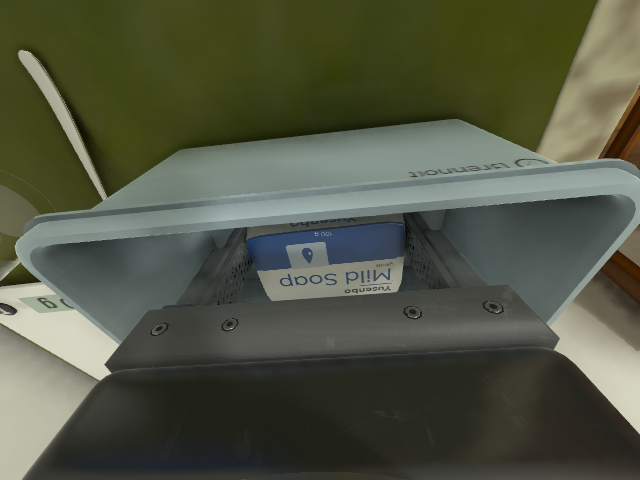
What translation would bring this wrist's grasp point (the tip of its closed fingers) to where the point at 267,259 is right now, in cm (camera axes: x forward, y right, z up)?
(-1.3, -3.4, -1.7)

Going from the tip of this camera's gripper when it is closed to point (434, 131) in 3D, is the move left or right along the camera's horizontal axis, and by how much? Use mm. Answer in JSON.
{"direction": "right", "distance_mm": 56}

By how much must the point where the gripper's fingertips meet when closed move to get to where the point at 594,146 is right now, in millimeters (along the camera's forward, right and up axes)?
(2, 174, 54)

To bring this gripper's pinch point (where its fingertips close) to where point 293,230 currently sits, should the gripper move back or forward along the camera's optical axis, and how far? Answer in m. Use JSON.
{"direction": "back", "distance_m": 0.024}

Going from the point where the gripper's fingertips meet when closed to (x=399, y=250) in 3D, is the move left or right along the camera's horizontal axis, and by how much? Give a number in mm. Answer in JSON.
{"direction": "right", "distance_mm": 42}

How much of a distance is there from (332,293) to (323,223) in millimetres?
55

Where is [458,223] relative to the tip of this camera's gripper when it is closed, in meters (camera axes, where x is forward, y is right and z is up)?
(0.014, 0.092, 0.005)

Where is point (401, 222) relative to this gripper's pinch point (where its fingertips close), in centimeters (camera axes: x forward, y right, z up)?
(-2.9, 3.9, 0.3)

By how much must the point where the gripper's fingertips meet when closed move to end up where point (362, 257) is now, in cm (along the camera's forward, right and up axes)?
(-1.4, 2.1, -1.6)

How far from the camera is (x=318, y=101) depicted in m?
0.148

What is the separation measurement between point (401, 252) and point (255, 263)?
0.086 meters

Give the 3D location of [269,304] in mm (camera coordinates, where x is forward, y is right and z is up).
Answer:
(78, -15, -19)

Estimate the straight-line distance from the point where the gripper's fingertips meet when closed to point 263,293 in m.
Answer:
0.098

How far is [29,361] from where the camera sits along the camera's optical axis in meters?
0.325

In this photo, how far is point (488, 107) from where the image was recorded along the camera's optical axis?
151 mm

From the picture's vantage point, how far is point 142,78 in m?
0.140

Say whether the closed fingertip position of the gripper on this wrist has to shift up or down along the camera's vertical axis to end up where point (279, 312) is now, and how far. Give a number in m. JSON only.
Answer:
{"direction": "down", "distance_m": 0.027}

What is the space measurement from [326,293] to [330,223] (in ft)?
0.181

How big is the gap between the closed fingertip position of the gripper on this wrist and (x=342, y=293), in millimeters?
44

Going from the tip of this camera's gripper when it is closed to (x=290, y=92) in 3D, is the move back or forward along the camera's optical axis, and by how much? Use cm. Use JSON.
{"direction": "back", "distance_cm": 1.9}
